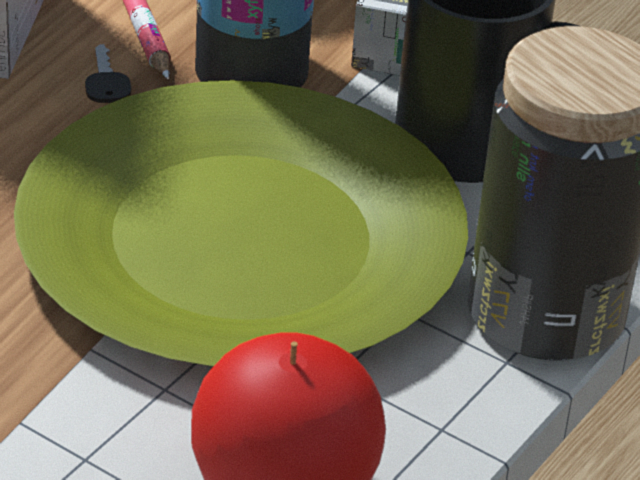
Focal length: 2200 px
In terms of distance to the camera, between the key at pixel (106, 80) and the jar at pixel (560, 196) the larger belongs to the key.
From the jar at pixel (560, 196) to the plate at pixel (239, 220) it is 18.8 centimeters.
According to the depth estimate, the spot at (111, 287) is 100.6 centimeters from the camera.
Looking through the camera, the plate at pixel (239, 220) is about 105.8 centimeters away.
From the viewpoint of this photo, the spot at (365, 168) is 108.6 centimeters away.
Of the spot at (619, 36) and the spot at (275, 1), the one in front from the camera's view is the spot at (619, 36).
